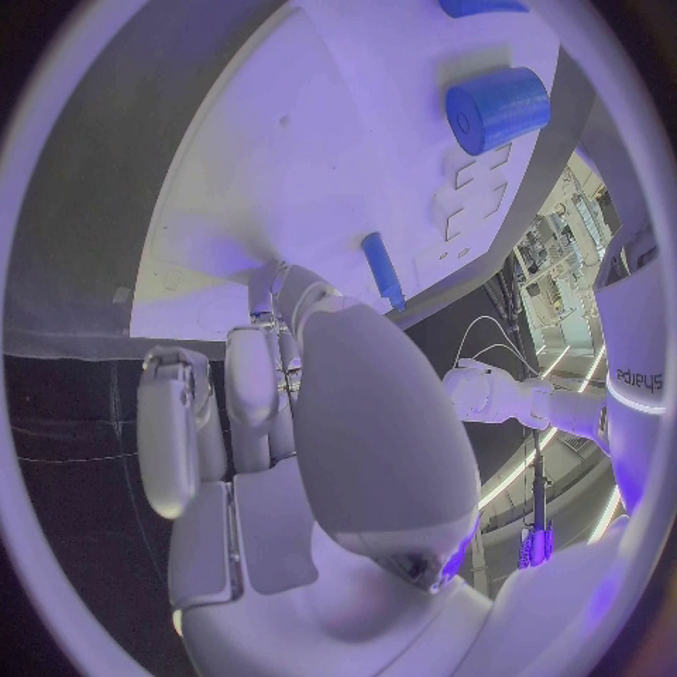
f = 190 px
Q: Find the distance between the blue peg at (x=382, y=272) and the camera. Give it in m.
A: about 0.128 m
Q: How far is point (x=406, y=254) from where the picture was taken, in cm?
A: about 20.5 cm
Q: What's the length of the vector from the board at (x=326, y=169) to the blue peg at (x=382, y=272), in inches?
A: about 2.6 in
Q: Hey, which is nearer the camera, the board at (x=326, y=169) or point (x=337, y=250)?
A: the board at (x=326, y=169)
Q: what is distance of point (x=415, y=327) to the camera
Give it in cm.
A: about 75.6 cm
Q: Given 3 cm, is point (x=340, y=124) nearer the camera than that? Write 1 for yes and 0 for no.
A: 0
